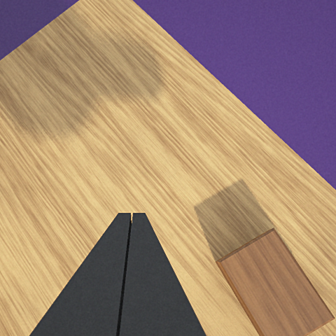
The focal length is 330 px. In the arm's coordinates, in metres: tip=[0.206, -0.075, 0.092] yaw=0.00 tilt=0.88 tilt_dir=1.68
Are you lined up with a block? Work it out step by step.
Block: pixel (273, 288)
Spot straight below the gripper: (160, 236)
Offset right in the image ~ 0.070 m
Offset up in the image ~ -0.032 m
Image right, in the arm's axes = (cos(yaw), sin(yaw)) = (cos(0.00), sin(0.00)) = (1.000, 0.000)
Image up, in the arm's axes = (-sin(yaw), cos(yaw)) = (0.000, 1.000)
Move = offset right * image right + offset up * image up = 0.070 * (1.000, 0.000) + (-0.032) * (0.000, 1.000) = (0.070, -0.032) m
Target = tip + move = (0.206, -0.075) + (0.070, -0.032) = (0.276, -0.107) m
Distance to move = sqrt(0.070**2 + (-0.032)**2) = 0.077 m
Lined up (within 0.02 m)? 0.077 >= 0.02, so no
